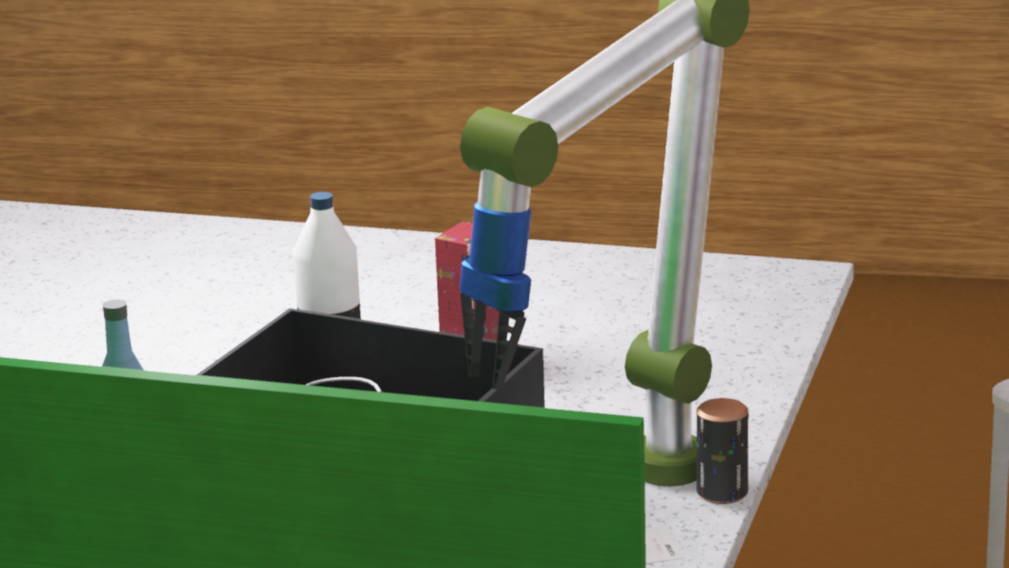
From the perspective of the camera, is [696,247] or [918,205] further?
[918,205]

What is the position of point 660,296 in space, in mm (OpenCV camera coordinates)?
(197, 15, 3014)

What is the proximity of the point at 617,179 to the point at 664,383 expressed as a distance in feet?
8.746

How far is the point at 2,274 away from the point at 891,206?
2.426m

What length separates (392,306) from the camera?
12.039 feet

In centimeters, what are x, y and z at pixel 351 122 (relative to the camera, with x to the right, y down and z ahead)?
(-36.8, -38.9, 573.4)

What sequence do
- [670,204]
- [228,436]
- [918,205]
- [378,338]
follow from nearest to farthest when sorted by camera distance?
[228,436]
[670,204]
[378,338]
[918,205]

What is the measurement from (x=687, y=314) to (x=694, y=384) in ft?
0.307

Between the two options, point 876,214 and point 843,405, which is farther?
point 876,214

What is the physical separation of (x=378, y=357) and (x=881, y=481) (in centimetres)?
172.5

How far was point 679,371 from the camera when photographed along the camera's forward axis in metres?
3.011

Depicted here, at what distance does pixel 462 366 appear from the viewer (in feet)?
10.280

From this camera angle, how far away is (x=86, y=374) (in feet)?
8.100

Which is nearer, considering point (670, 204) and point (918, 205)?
point (670, 204)

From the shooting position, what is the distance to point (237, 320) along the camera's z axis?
3.638 meters

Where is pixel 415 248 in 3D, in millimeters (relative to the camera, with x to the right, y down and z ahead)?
(-145, -58, 3895)

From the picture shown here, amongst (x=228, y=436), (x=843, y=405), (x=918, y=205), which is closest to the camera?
(x=228, y=436)

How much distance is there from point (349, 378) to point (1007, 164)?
270.2 cm

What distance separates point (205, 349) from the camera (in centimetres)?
353.7

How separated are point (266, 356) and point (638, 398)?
531mm

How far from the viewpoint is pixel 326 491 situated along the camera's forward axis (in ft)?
7.999

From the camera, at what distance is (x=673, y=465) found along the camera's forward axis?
10.034ft

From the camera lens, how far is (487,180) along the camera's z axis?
272.0cm
